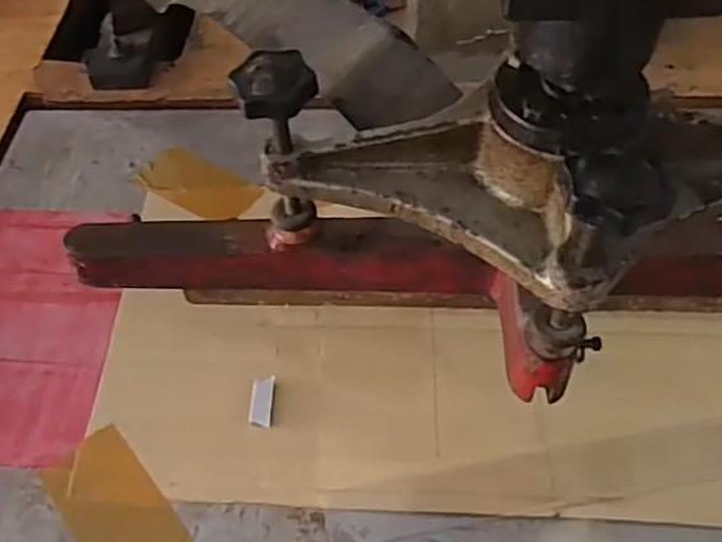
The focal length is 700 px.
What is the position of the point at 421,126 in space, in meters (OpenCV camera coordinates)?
(0.025, -0.062, 0.304)

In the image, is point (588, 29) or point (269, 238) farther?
point (269, 238)

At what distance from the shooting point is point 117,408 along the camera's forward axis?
0.398 metres

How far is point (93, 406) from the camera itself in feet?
1.310

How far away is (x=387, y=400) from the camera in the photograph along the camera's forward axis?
15.74 inches

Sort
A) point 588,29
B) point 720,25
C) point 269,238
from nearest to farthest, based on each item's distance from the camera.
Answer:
1. point 588,29
2. point 269,238
3. point 720,25

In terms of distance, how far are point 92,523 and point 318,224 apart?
0.197m

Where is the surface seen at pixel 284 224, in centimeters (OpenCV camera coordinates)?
(-4.0, -2.3, 34.8)

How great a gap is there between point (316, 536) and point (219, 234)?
162 millimetres

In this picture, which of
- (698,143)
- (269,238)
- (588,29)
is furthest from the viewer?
(269,238)

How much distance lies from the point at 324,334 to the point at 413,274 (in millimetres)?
88

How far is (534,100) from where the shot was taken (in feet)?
0.914

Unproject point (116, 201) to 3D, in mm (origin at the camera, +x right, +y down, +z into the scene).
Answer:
(-182, -52, 499)

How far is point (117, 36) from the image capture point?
0.579 metres

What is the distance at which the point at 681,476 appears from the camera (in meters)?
0.376

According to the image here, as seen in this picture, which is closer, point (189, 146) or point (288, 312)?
point (288, 312)

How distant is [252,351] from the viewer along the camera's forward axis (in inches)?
16.48

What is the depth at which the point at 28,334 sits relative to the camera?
16.83 inches

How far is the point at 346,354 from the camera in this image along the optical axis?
0.419 metres

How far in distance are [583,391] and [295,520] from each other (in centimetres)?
17.4

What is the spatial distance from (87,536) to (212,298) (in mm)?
144

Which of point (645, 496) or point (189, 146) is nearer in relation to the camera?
point (645, 496)

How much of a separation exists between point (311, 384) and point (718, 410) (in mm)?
221
